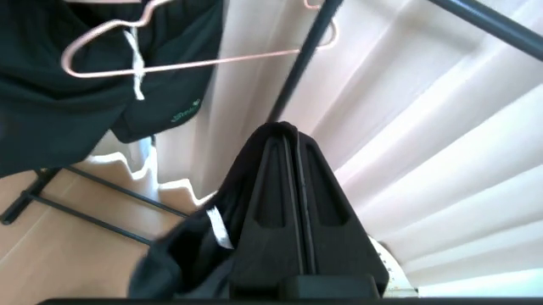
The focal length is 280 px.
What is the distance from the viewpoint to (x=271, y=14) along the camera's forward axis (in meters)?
0.590

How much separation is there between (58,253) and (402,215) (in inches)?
49.89

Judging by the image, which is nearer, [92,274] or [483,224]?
[483,224]

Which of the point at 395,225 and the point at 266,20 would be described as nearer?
the point at 266,20

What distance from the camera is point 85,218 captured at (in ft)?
3.671

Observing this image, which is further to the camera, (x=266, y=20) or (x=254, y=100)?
(x=254, y=100)

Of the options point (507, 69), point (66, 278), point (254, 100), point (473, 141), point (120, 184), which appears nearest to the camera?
point (507, 69)

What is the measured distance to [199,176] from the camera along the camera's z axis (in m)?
1.131

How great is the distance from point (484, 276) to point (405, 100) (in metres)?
0.901

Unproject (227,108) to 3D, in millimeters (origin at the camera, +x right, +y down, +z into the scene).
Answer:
(-125, -129, 802)

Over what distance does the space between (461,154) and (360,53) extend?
34.4cm

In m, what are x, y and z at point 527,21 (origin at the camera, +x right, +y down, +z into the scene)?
(0.403, -0.209, 0.436)

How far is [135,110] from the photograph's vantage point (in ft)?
2.056

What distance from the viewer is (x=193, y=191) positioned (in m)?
1.305

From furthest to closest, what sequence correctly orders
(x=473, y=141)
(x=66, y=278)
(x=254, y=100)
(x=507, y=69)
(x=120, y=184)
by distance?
(x=120, y=184)
(x=66, y=278)
(x=254, y=100)
(x=473, y=141)
(x=507, y=69)

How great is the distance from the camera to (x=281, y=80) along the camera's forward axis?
68.3 centimetres

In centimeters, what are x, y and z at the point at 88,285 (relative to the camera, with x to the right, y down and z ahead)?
(-67.7, 48.7, 101.5)

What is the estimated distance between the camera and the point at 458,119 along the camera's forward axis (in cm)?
60.4

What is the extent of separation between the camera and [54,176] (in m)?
1.165

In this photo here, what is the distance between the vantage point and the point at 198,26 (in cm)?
55.0

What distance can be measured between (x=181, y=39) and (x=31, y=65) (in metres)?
0.253

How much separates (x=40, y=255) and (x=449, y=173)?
1393 millimetres

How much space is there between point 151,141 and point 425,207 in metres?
1.070
